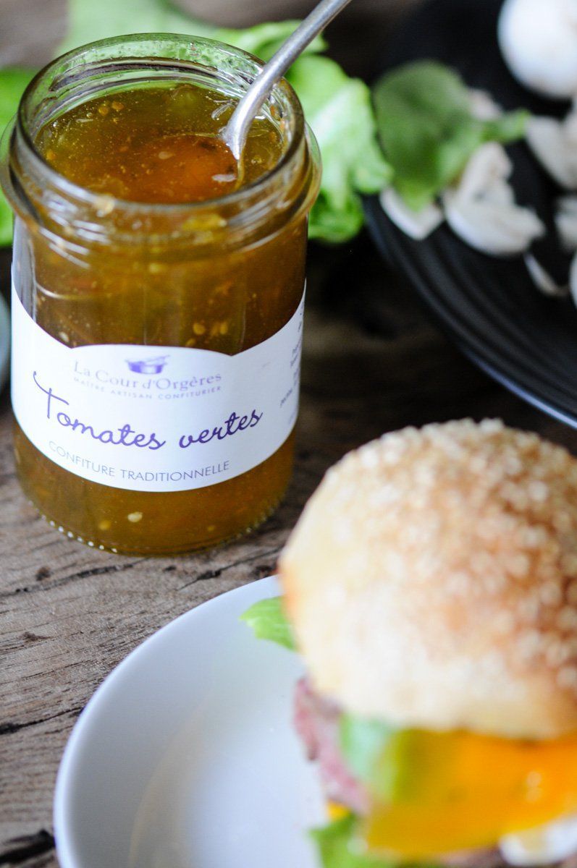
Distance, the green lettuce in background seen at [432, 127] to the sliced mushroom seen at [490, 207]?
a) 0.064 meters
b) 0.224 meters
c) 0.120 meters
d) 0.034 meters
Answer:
d)
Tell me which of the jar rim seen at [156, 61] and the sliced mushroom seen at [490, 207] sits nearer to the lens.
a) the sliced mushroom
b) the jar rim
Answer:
b)
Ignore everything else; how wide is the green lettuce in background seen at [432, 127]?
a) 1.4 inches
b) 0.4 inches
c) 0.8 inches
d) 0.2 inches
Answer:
a)
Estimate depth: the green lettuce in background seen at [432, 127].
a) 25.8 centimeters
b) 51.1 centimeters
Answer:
b)
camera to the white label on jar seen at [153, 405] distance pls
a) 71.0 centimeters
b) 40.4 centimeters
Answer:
b)
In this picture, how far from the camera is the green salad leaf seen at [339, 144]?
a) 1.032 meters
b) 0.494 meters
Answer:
b)
